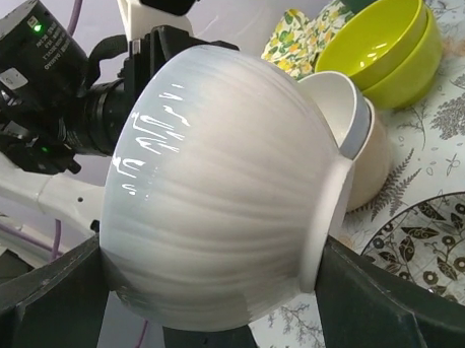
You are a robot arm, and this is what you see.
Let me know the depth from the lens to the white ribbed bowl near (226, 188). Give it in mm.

117

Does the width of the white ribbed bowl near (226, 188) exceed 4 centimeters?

Yes.

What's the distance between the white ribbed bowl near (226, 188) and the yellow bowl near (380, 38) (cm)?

37.6

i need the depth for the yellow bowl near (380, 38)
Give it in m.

0.413

